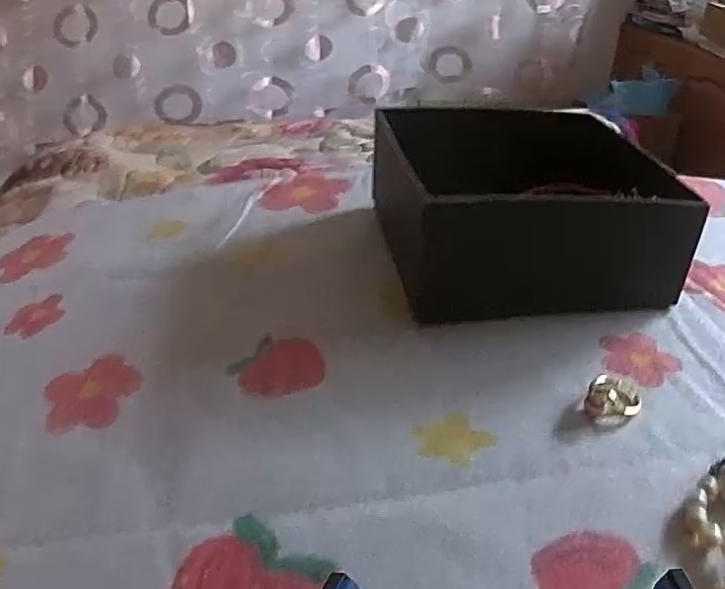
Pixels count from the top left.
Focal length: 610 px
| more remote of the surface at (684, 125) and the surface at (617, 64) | The surface at (617, 64) |
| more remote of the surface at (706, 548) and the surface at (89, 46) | The surface at (89, 46) |
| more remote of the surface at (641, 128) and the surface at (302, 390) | The surface at (641, 128) |
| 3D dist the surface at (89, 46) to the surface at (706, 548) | 2.1 meters |
